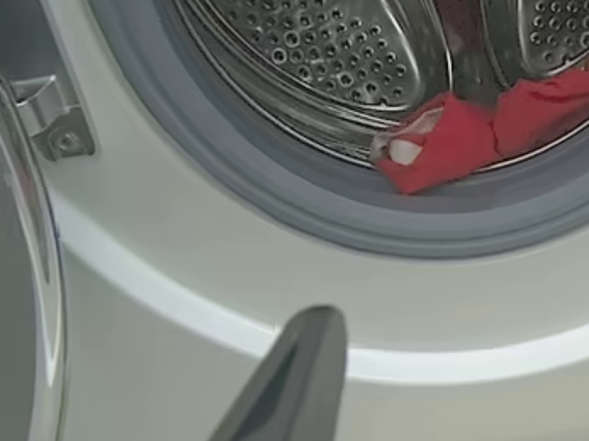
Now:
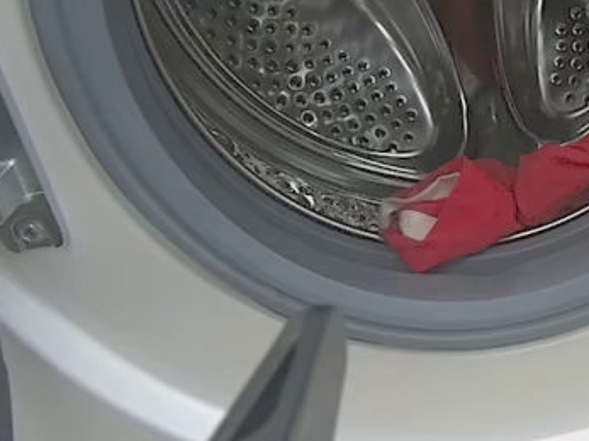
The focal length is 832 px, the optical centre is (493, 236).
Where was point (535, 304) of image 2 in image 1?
[509, 216]
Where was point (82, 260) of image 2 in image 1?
[110, 168]
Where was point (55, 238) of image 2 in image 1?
[88, 147]
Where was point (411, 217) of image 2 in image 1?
[400, 146]
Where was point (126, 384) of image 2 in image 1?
[148, 283]
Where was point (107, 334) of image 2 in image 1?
[131, 239]
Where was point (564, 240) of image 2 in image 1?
[536, 164]
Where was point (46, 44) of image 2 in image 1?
out of view
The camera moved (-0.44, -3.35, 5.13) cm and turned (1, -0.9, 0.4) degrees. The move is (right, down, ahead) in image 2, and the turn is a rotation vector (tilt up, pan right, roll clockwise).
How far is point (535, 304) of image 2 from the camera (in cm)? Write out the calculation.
Same point in image 1: (509, 216)
Lens distortion: small
With the camera's turn undone = (509, 216) rotated by (-1, 0.9, -0.4) degrees = (522, 230)
Shift in y = 230 - 304 = -74 px
Pixels from centre = 230 - 236 = -6 px
Depth = (focal length × move down - pixels from centre × move ahead) / shift = (832 × (-3.35) - (-6) × 5.13) / (-74) = (-2787.2 - (-30.78)) / (-74) = -2756.42 / (-74) = 37.2 cm
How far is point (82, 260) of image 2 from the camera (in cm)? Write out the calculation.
Same point in image 1: (110, 168)
Lens distortion: small
With the camera's turn undone = (110, 168) rotated by (-1, 0.9, -0.4) degrees = (126, 186)
Shift in y = 186 - 260 = -74 px
Pixels from centre = 186 - 236 = -50 px
Depth = (focal length × move down - pixels from centre × move ahead) / shift = (832 × (-3.35) - (-50) × 5.13) / (-74) = (-2787.2 - (-256.5)) / (-74) = -2530.7 / (-74) = 34.2 cm
